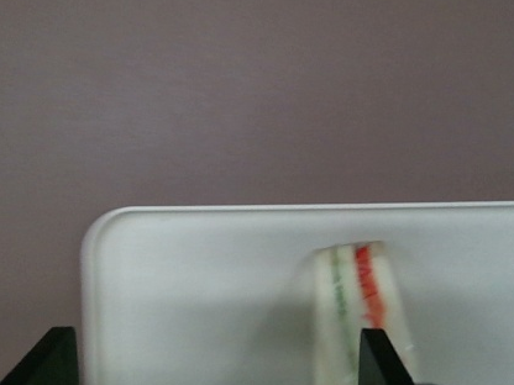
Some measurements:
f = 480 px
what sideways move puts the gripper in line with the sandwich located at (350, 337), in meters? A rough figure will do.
0.08 m to the right

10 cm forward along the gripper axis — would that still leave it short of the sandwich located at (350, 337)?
yes

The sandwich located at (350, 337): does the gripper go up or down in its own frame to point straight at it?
down

